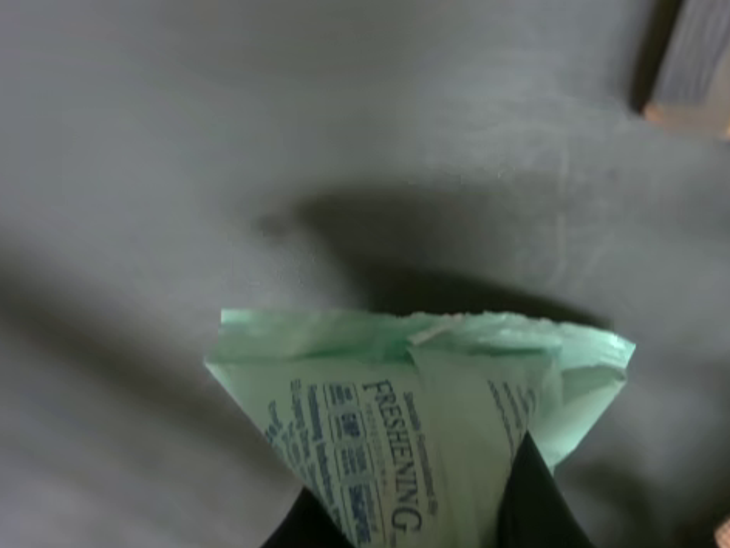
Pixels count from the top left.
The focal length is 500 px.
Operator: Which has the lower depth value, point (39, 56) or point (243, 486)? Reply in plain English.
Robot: Point (39, 56) sits closer.
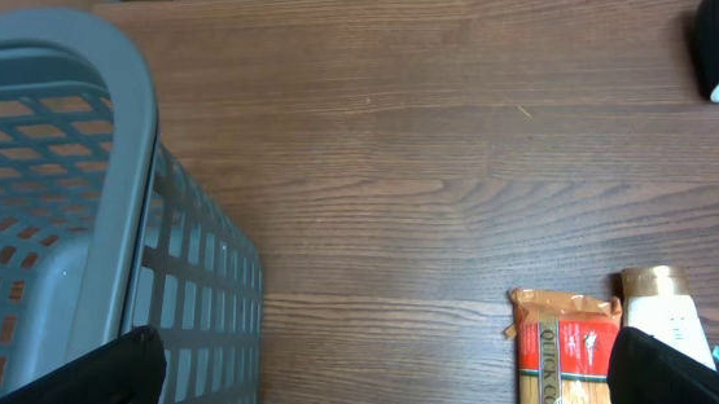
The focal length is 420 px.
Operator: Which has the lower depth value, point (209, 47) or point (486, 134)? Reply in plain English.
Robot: Point (486, 134) sits closer.
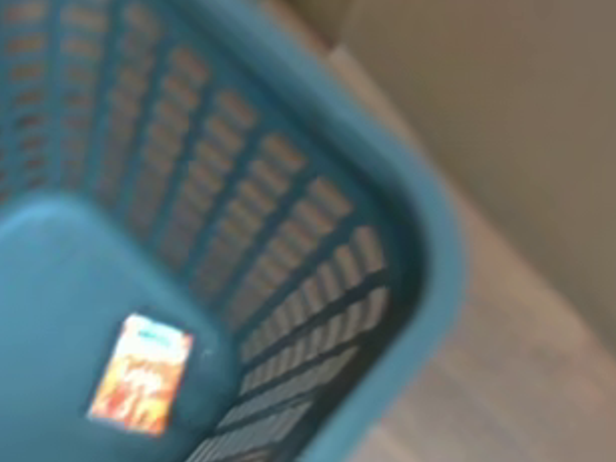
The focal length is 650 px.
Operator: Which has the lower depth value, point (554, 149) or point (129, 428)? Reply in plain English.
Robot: Point (129, 428) sits closer.
